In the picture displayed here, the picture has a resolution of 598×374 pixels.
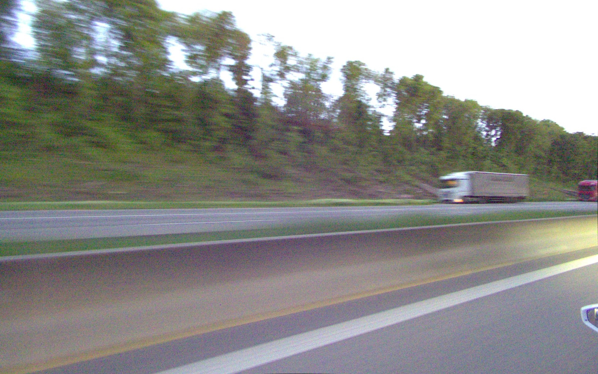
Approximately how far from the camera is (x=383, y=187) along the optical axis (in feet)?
177

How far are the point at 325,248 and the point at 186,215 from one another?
44.7 ft

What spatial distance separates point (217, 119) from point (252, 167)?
9.93 metres

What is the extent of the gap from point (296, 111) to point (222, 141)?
48.8 m

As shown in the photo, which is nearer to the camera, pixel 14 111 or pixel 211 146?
pixel 14 111

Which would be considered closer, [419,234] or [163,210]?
[419,234]

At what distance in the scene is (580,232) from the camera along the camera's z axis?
872 cm

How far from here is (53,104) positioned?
3925cm

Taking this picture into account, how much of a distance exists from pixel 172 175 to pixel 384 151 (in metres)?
51.2

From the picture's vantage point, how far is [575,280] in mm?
5274

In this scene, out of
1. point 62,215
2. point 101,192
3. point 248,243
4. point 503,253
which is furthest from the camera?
point 101,192

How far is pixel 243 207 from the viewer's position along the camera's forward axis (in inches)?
874

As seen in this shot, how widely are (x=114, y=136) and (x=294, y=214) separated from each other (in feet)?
111

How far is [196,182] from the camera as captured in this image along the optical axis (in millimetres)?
37617

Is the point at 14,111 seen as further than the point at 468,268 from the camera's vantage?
Yes

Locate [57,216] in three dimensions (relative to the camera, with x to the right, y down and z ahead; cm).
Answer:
(-1100, 118, 1383)

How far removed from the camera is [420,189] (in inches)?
2298

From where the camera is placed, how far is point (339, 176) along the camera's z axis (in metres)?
54.0

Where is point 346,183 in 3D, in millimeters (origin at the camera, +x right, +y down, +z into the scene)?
(7679, -913, 51839)

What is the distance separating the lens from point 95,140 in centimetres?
3803

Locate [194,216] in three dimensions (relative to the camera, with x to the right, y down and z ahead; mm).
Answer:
(-5514, 1345, 15865)

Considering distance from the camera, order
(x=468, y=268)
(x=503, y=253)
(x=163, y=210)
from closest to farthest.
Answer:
(x=468, y=268), (x=503, y=253), (x=163, y=210)

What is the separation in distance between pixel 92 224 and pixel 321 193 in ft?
115
